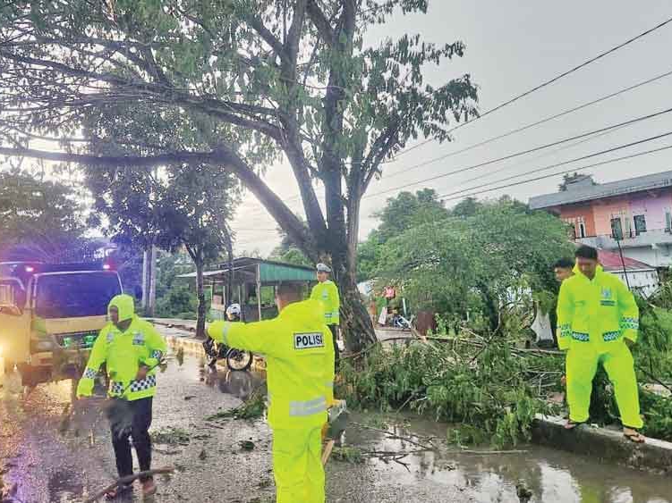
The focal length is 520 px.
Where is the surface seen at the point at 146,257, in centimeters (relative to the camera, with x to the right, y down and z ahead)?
(-1384, 46, 3708)

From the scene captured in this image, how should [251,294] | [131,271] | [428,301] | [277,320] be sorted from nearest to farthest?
[277,320], [428,301], [251,294], [131,271]

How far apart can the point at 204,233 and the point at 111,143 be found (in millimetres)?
7430

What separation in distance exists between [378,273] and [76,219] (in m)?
21.4

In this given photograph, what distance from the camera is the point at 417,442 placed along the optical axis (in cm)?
587

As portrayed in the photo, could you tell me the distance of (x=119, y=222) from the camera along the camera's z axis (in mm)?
15965

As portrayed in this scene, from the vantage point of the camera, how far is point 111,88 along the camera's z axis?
801 centimetres

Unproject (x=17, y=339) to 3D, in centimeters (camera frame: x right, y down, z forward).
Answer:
(-631, 175, 993)

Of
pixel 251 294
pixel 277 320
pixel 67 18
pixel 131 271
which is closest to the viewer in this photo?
pixel 277 320

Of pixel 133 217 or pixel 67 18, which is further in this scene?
pixel 133 217

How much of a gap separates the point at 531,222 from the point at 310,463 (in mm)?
13939

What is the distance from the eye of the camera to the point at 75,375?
9.47 meters

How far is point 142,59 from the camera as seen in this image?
305 inches

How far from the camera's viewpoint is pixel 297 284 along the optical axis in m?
3.86

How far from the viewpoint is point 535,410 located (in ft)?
18.8

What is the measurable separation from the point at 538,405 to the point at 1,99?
857cm

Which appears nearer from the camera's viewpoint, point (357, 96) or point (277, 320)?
point (277, 320)

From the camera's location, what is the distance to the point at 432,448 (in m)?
5.67

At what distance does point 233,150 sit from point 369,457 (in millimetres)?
7851

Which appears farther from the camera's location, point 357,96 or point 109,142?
point 109,142

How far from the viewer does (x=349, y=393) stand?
7660 millimetres

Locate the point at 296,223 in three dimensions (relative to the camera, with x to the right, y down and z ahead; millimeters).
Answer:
(-748, -521, 9715)

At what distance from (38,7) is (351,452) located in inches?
247
